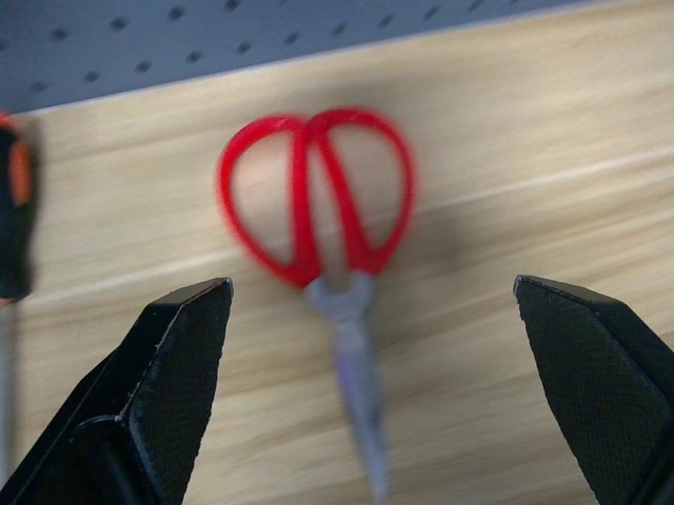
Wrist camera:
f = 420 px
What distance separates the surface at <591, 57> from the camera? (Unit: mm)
216mm
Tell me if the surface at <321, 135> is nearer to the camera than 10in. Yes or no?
yes
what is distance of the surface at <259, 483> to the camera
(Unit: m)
0.156m
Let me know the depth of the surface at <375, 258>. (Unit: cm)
17.8cm
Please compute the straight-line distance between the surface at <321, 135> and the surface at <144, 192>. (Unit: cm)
8.8cm
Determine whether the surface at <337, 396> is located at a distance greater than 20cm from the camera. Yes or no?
no
